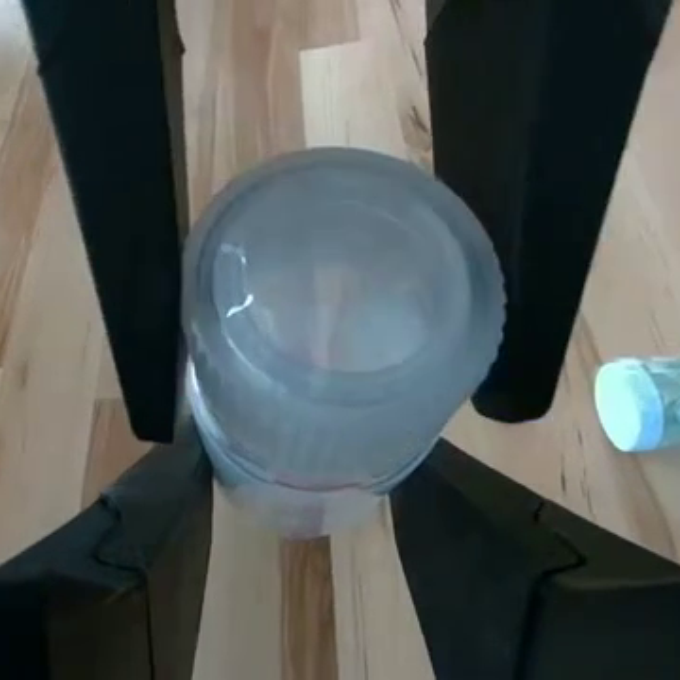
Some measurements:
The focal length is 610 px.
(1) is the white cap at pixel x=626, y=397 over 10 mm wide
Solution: yes
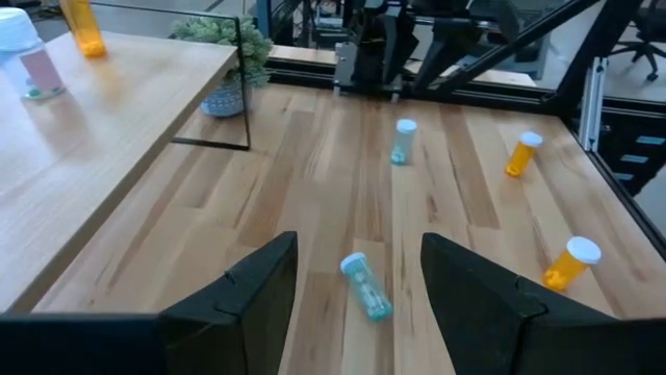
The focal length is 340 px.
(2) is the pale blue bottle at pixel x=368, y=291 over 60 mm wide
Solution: no
